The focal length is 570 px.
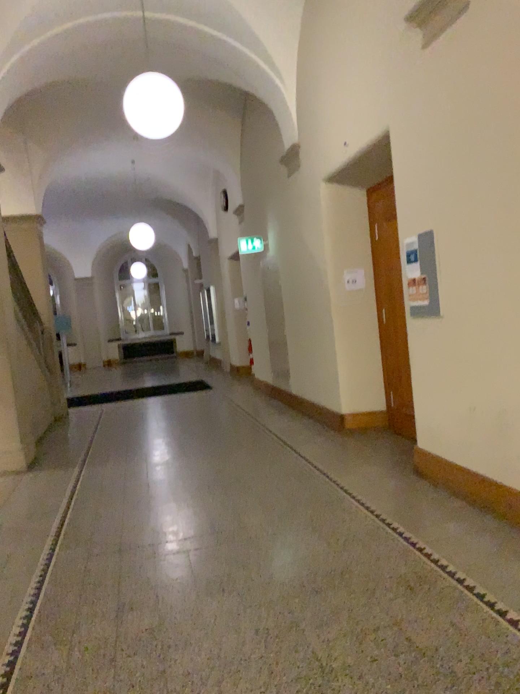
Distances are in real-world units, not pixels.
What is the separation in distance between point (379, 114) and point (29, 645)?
13.4 feet

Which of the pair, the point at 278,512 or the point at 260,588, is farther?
the point at 278,512

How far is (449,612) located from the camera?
2518 mm

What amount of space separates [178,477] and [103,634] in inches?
88.3

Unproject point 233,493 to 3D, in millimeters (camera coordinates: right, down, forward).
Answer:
(-197, 1171, 4375)

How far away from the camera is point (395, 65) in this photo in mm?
4117

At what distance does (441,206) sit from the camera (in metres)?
3.79

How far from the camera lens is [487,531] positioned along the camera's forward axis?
3.37m

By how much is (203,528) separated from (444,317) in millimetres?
2156

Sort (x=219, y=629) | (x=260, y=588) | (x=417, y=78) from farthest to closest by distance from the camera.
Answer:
(x=417, y=78) > (x=260, y=588) > (x=219, y=629)

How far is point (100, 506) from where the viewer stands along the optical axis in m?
4.33

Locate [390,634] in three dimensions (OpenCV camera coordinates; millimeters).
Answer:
(548, 1231, 2400)

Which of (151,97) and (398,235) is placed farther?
(151,97)

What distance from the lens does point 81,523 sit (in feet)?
13.3

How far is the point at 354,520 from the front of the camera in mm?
3641

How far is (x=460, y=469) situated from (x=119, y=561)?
2.30 m

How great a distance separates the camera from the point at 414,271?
418 cm

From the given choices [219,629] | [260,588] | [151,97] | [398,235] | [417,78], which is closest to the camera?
[219,629]

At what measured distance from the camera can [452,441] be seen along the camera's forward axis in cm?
402

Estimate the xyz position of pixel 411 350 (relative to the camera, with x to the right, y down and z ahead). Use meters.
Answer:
(1.19, 0.08, 4.49)

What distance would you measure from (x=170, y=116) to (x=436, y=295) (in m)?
2.68

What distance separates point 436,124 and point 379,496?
2528mm
